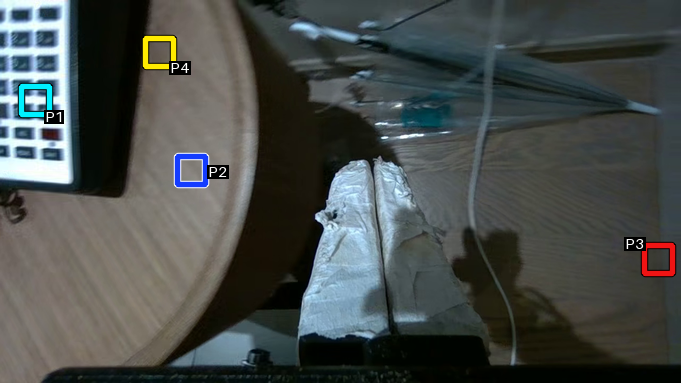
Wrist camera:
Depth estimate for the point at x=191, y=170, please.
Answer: 234 mm, roughly.
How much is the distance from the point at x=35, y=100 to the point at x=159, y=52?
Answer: Around 83 mm.
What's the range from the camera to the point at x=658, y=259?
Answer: 692 mm or so.
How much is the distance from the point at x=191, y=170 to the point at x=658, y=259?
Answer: 894 mm
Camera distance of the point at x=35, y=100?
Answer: Estimated at 218 mm.
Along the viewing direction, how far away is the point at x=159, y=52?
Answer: Approximately 247 mm.
